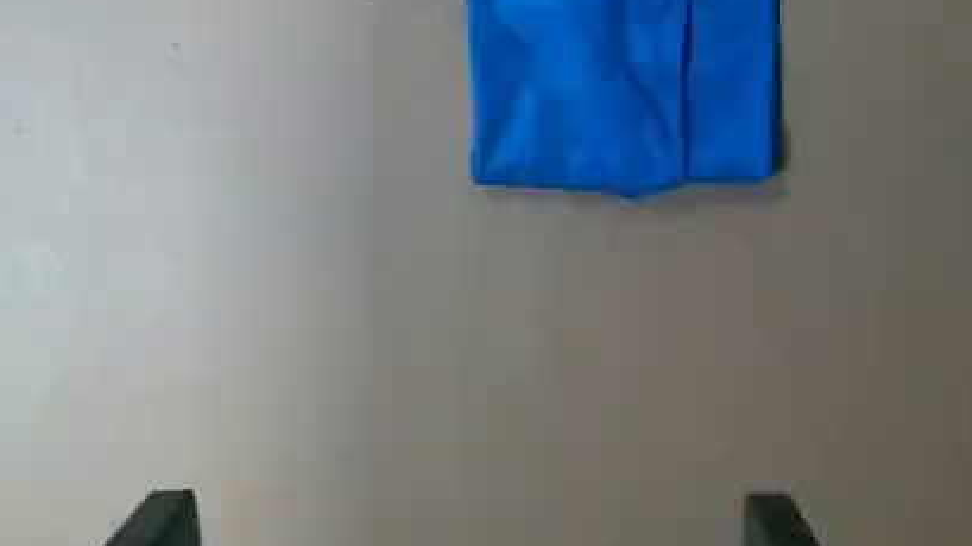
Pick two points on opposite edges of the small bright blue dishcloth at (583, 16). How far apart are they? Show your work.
Actual span ≈ 16.9 cm
Edge pixels: (469, 16), (778, 16)
Span in the image = 778 - 469 = 309 px
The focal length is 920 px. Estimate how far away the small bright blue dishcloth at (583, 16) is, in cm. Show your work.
Distance from the camera = focal length * actual span / span in the image = 920 * 16.9 / 309 = 50.3 cm
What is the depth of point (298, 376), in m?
0.56
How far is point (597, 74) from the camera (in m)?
0.51
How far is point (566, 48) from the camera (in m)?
0.50
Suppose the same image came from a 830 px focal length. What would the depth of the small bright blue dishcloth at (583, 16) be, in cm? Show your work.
Distance from the camera = focal length * actual span / span in the image = 830 * 16.9 / 309 = 45.4 cm
